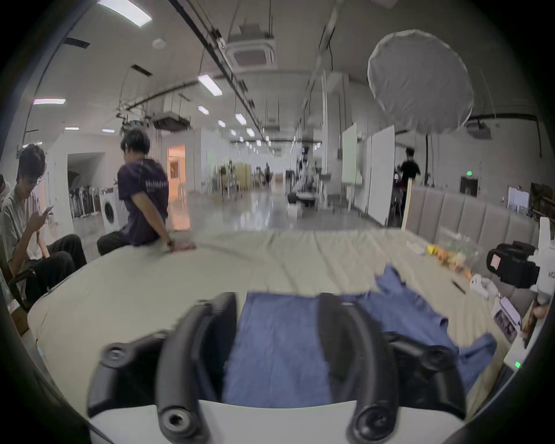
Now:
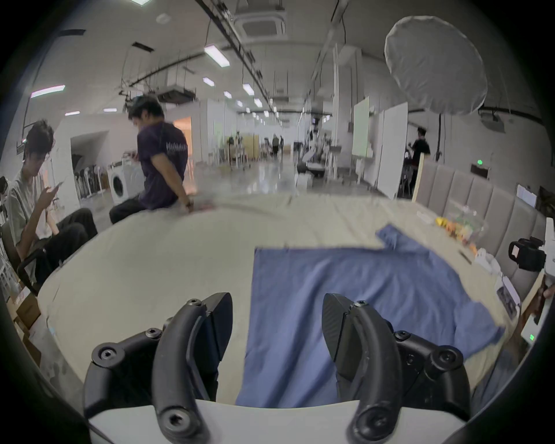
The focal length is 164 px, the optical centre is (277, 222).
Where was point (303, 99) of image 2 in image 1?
[293, 128]
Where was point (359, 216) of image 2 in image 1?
[343, 254]
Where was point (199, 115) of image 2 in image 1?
[192, 143]
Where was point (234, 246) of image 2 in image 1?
[207, 294]
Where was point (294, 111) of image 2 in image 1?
[285, 140]
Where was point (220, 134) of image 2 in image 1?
[213, 163]
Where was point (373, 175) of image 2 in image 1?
[363, 201]
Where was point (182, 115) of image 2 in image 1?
[177, 142]
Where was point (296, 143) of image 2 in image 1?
[287, 171]
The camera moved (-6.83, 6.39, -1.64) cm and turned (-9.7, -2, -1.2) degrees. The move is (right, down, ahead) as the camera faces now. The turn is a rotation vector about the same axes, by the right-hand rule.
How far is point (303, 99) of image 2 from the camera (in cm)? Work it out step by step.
In image 1: (293, 128)
Lens distortion: too large to triangulate
Estimated depth ≈ 579.9 cm
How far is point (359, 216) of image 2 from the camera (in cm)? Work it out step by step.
In image 1: (343, 254)
Lens distortion: too large to triangulate
Estimated depth ≈ 73.9 cm
